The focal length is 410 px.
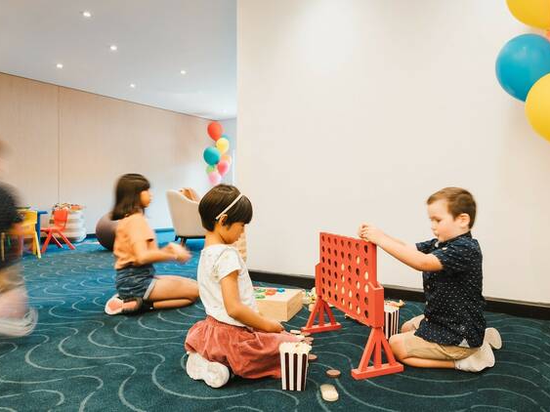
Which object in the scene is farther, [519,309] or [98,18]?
[98,18]

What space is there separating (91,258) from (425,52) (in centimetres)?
472

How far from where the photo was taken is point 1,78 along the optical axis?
23.2 feet

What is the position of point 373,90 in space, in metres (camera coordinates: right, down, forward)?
(0.79, -0.93, 3.25)

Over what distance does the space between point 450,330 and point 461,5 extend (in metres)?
2.30

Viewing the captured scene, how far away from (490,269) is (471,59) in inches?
58.7

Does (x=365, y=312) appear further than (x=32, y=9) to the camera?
No

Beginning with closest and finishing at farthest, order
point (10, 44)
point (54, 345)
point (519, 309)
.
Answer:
point (54, 345), point (519, 309), point (10, 44)

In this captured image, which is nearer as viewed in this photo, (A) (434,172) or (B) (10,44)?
(A) (434,172)

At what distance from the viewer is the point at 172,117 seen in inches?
400

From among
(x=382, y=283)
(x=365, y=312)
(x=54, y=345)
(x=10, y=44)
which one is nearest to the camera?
(x=365, y=312)

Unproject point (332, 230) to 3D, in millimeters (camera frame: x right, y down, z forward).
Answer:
(491, 211, 3445)

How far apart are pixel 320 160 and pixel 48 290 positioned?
2.60 meters

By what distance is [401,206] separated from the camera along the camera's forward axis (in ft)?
10.2

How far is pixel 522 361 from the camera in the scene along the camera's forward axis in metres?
1.91

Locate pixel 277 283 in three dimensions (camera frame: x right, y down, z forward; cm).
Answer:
(3, 71, 376)

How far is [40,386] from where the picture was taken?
69.3 inches

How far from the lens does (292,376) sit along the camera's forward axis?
64.1 inches

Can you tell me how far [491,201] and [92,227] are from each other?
7.82 m

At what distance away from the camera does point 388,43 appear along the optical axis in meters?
3.16

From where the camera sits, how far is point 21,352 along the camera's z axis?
215 cm

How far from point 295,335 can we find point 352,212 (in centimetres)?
150

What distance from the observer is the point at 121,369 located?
1.91 metres
